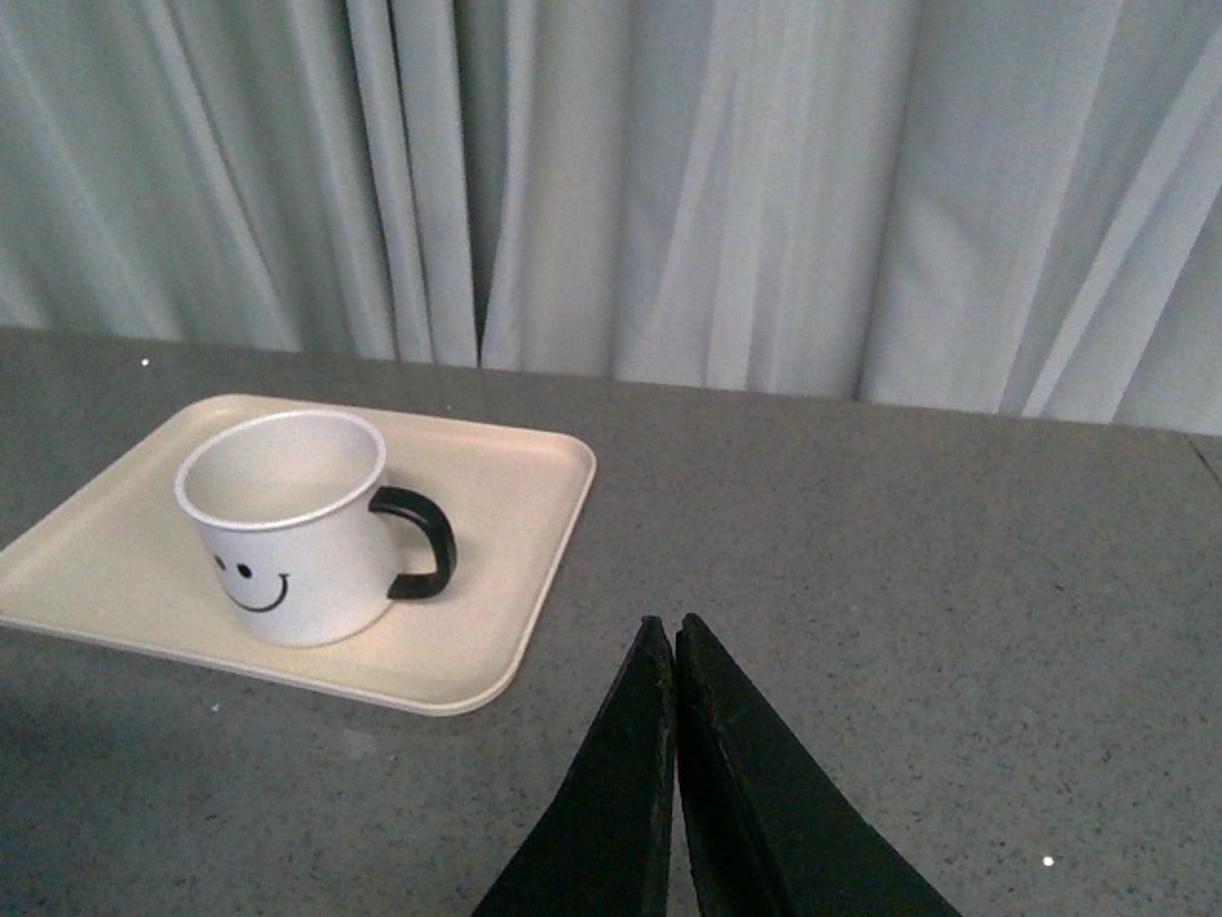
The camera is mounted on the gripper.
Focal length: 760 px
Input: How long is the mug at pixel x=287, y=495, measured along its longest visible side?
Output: Approximately 0.120 metres.
